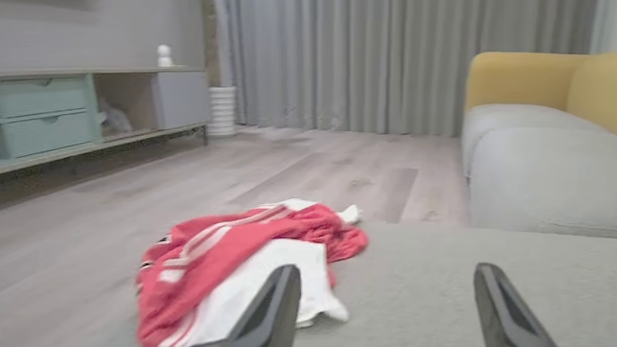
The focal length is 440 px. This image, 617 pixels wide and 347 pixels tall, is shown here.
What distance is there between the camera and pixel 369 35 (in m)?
3.845

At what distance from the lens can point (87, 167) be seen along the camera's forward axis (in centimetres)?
261.2

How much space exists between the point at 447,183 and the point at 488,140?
75.0cm

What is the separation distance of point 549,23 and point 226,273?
3855mm

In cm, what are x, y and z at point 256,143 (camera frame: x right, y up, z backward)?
(-36.4, 21.1, -340.1)

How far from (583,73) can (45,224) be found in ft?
8.748

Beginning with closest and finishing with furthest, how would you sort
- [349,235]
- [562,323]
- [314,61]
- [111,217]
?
[562,323] < [349,235] < [111,217] < [314,61]

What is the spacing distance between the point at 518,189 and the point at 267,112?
140.70 inches

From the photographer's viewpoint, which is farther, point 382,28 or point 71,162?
point 382,28

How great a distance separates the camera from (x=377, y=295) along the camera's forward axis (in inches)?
13.37

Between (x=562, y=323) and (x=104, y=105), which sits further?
(x=104, y=105)

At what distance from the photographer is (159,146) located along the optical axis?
126.43 inches

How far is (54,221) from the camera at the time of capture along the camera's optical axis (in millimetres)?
1746

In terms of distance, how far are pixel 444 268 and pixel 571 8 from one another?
3794 mm

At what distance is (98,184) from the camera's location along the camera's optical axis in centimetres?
227.2

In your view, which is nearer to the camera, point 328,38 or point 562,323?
point 562,323

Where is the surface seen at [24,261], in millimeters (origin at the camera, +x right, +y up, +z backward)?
(-832, -267, -1401)

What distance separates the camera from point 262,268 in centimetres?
34.9

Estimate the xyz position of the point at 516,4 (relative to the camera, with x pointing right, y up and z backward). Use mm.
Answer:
(1639, 1344, -3444)

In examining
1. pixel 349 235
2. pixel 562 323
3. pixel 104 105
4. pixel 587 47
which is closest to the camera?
pixel 562 323

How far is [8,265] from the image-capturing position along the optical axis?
1379 mm

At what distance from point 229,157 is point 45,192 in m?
1.008

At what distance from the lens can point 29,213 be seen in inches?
72.92
